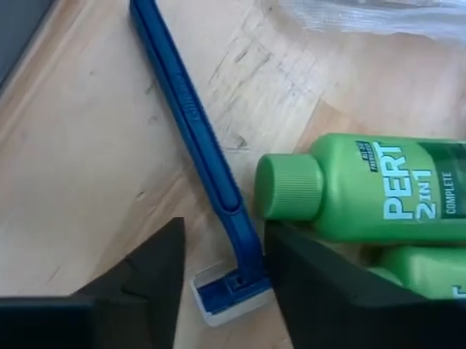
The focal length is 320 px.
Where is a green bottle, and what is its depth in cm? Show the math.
Pixel: (382, 189)
Endpoints: (380, 137), (380, 240)
Size in pixels = 240 - 137 = 103 px
Actual size ≈ 3.3 cm
Distance from the camera = focal length × actual size / size in pixels = 320 × 3.3 / 103 = 10.3 cm
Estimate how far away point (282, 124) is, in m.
0.121
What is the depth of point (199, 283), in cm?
11.0
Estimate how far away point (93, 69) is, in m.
0.114
